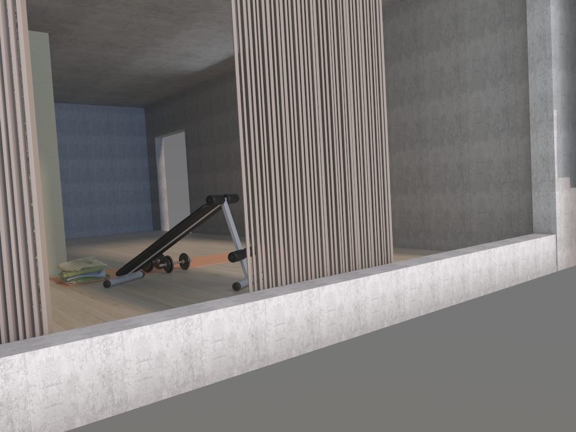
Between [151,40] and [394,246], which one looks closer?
[394,246]

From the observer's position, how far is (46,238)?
518 centimetres

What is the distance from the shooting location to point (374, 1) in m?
3.05

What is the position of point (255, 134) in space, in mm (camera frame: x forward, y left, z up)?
(2516, 163, 413)

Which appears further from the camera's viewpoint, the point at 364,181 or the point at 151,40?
the point at 151,40

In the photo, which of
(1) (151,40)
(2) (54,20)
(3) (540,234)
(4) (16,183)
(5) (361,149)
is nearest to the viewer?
(4) (16,183)

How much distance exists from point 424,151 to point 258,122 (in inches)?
131

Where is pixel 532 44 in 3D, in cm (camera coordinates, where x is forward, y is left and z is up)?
(416, -204, 143)

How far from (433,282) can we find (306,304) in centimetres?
103

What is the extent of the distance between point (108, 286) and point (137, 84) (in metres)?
5.54

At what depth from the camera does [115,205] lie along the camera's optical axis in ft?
35.7

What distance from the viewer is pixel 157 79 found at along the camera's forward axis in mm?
8587

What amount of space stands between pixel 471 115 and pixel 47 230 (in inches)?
177

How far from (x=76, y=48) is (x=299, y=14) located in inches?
195

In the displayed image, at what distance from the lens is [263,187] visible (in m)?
2.55

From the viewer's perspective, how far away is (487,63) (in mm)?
4813

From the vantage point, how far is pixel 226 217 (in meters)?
4.06

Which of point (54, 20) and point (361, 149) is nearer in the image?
point (361, 149)

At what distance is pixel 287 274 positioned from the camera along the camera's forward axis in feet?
8.69

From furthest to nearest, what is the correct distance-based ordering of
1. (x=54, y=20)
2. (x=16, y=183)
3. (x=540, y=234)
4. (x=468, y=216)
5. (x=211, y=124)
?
(x=211, y=124)
(x=54, y=20)
(x=468, y=216)
(x=540, y=234)
(x=16, y=183)

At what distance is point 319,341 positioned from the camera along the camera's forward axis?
251 cm

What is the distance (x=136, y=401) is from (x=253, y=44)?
1752 millimetres

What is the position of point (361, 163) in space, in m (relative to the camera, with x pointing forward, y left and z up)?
(2.99, -0.44, 0.31)
